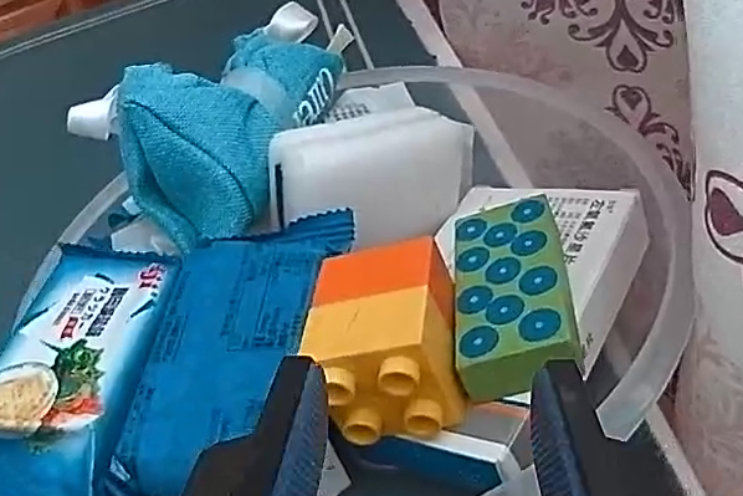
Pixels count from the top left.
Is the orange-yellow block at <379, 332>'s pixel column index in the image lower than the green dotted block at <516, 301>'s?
Yes
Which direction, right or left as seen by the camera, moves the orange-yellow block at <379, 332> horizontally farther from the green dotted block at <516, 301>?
Left
